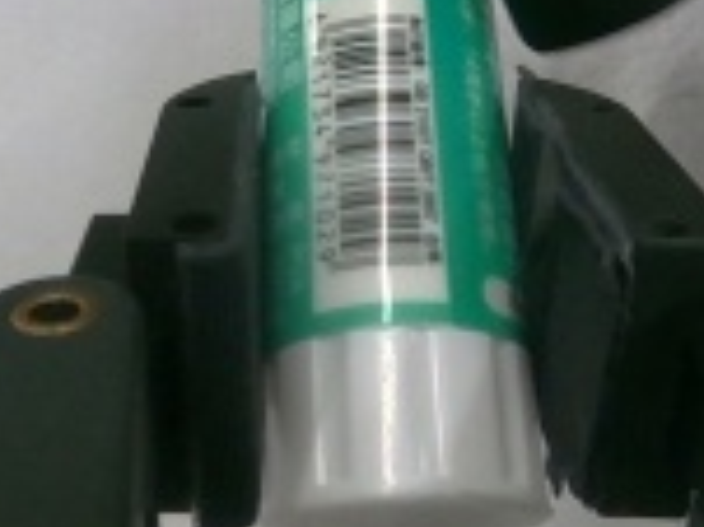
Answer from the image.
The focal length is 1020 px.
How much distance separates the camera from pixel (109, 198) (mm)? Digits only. 202
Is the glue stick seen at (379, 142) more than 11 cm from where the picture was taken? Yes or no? no
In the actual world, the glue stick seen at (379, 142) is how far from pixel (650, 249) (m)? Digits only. 0.026
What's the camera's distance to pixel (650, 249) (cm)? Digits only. 7.5
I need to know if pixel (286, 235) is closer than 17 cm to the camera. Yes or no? yes
